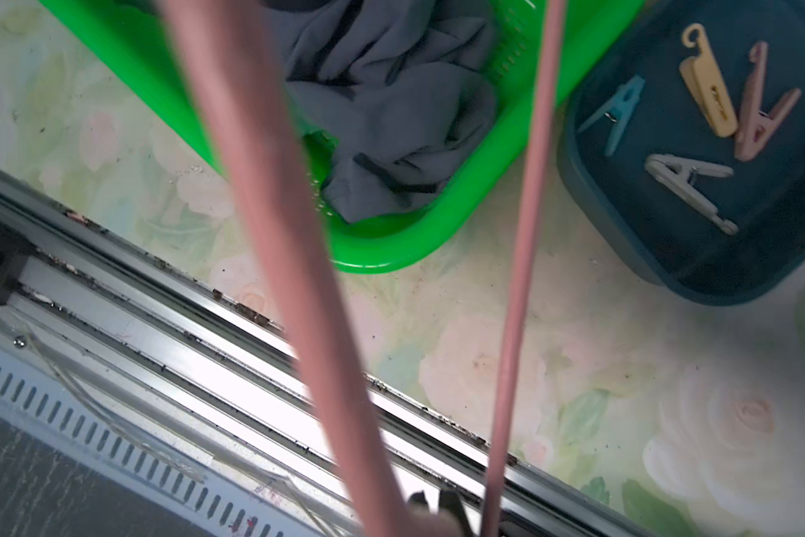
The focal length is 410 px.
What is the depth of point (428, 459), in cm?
31.6
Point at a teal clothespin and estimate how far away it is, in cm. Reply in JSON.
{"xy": [618, 108], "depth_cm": 30.2}
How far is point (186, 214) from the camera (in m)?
0.33
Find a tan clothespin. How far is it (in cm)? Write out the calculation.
Pixel: (700, 67)
Endpoints: (684, 30), (724, 136)
Size in pixels = sqrt((724 - 684)^2 + (136 - 30)^2) = 113 px
Real size ≈ 7.6 cm
Depth = focal length * real size / size in pixels = 410 * 7.6 / 113 = 27.6 cm
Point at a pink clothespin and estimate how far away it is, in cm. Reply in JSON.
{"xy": [757, 123], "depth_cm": 29.7}
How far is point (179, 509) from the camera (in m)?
0.32
